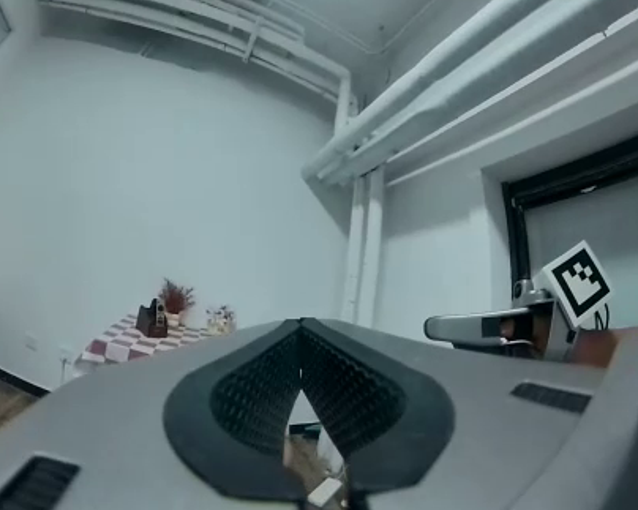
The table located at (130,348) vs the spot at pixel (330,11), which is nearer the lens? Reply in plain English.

The table located at (130,348), it seems.

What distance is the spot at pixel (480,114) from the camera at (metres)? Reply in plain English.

It's 0.99 m away.

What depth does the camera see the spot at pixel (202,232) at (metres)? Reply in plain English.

It's 1.42 m away.

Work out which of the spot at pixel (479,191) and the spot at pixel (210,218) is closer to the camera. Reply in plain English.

Should be the spot at pixel (479,191).

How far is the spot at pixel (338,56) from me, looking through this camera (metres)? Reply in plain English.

Around 1.72 m.

